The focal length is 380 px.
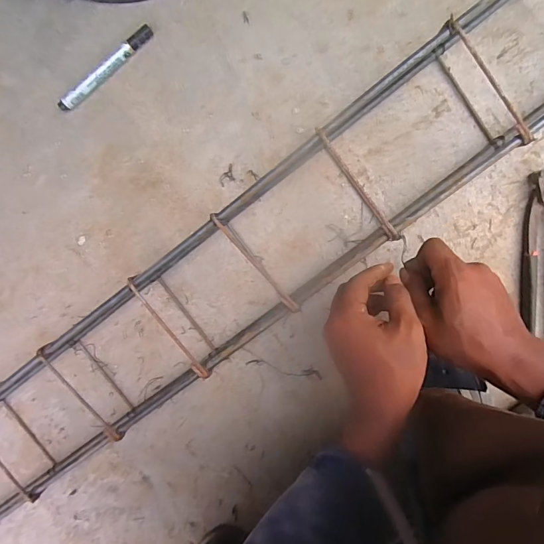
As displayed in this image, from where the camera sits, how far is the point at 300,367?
0.50 m

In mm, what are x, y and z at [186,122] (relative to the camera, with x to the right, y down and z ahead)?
(-105, -183, 472)

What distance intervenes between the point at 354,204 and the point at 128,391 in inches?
15.42

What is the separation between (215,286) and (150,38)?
30.6cm

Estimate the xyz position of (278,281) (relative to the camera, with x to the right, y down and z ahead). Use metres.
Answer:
(0.009, 0.012, 0.488)

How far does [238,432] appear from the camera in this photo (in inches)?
20.91

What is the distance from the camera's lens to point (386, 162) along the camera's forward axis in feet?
1.52

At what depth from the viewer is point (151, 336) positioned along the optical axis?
0.52 metres

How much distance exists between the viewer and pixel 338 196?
47.0 centimetres

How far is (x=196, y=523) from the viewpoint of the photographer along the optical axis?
0.56m

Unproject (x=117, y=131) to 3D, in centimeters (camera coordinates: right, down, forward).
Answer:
(-19.1, -17.5, 47.7)

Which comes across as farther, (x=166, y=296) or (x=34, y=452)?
(x=34, y=452)

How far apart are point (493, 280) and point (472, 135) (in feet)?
0.65

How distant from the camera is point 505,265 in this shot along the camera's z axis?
1.537 feet

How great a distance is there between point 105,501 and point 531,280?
2.135 feet

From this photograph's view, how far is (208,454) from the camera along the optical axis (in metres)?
0.54

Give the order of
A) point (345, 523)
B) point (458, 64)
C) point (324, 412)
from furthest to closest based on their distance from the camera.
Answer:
point (324, 412) > point (458, 64) > point (345, 523)

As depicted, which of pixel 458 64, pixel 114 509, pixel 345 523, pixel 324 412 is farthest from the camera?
pixel 114 509

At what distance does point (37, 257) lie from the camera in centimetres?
51.9

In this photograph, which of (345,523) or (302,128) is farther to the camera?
(302,128)

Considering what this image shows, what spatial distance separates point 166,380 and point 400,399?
0.32 meters

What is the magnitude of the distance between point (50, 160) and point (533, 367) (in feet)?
1.88

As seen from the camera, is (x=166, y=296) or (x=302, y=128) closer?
(x=302, y=128)
